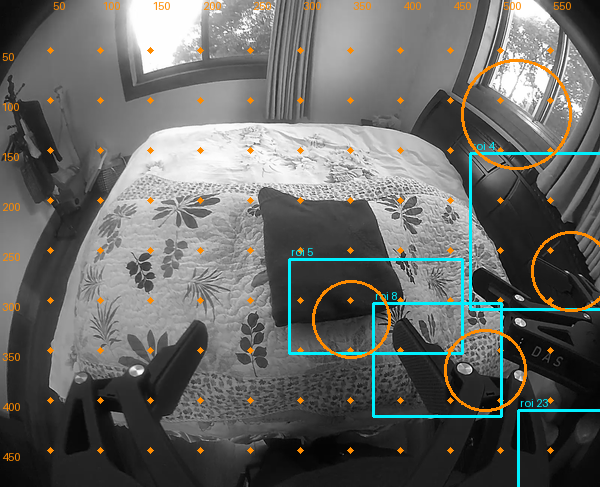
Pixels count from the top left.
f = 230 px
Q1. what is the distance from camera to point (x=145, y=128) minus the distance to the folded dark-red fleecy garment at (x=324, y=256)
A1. by 122.4 centimeters

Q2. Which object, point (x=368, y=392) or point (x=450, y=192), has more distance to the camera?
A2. Probably point (x=450, y=192).

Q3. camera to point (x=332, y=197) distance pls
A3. 73.2 centimeters.

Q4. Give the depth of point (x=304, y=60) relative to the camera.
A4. It's roughly 131.2 centimeters from the lens.

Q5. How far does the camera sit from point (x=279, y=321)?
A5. 36.0 centimeters.

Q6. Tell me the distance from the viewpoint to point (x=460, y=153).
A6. Estimated at 108.8 centimeters.

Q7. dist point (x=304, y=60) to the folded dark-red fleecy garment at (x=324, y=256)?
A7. It comes to 176.7 centimeters.

